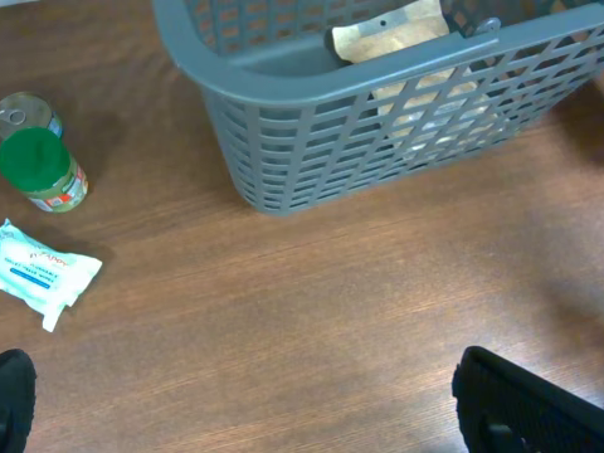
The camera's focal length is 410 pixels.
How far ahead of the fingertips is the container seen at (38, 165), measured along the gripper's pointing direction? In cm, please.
approx. 32.8 centimeters

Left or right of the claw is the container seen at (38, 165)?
left

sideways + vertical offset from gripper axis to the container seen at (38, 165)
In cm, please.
left by 22.6 centimeters / down by 5.4 centimeters

